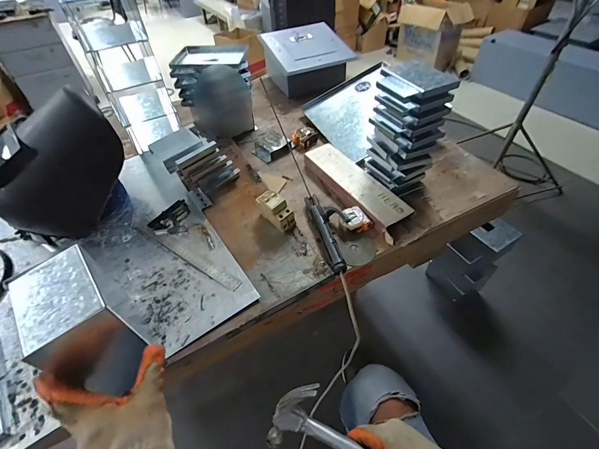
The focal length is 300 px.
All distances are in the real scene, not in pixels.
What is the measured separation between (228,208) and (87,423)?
450 mm

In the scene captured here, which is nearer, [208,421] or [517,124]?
[208,421]

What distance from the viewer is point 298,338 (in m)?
1.16

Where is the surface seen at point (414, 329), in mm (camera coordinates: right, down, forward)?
(433, 395, 1130)

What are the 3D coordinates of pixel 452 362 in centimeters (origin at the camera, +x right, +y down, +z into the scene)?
(54.3, 48.9, 106.6)

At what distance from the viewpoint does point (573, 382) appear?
1.24 meters

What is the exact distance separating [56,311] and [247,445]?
0.96 meters

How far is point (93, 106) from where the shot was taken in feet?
1.85

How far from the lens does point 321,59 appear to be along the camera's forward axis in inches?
39.88

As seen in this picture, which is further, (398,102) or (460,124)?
(460,124)

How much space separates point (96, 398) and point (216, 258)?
293mm

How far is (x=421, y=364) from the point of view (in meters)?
1.09

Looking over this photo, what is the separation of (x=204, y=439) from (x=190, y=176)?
0.91 metres

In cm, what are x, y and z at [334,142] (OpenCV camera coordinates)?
(9.9, -22.9, 84.1)

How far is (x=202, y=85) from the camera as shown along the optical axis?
2.879 feet

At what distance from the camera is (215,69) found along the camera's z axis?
85.4 cm

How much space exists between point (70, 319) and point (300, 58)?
99.1cm

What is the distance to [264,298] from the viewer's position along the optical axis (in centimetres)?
53.4

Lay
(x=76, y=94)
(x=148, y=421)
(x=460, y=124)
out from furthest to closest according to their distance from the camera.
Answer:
(x=460, y=124)
(x=76, y=94)
(x=148, y=421)

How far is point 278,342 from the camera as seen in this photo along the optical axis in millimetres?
1150

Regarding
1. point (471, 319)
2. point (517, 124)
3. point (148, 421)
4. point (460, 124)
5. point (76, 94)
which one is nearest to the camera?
point (148, 421)

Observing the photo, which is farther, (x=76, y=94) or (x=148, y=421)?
(x=76, y=94)

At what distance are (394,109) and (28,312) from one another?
649 millimetres
